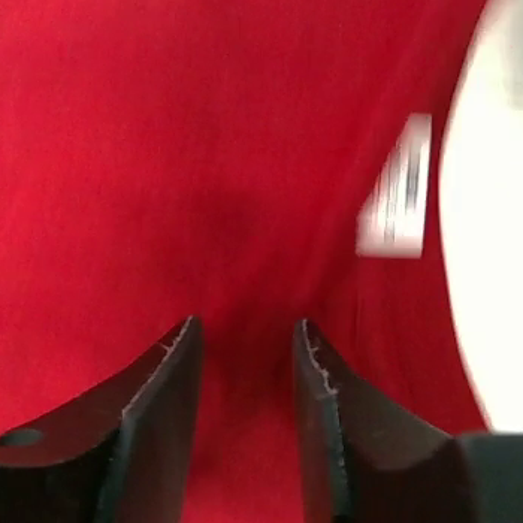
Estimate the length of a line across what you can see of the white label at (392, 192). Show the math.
Physical size ≈ 3.2 cm
Edge pixels: (387, 257), (398, 138)
Apparent size = sqrt((398 - 387)^2 + (257 - 138)^2) = 120 px
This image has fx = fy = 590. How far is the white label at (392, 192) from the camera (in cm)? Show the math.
Depth = focal length * physical size / apparent size = 590 * 3.2 / 120 = 15.7 cm
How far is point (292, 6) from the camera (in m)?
0.15
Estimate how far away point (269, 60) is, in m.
0.15
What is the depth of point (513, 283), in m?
0.16
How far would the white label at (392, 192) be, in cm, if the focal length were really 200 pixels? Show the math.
Depth = focal length * physical size / apparent size = 200 * 3.2 / 120 = 5.3 cm
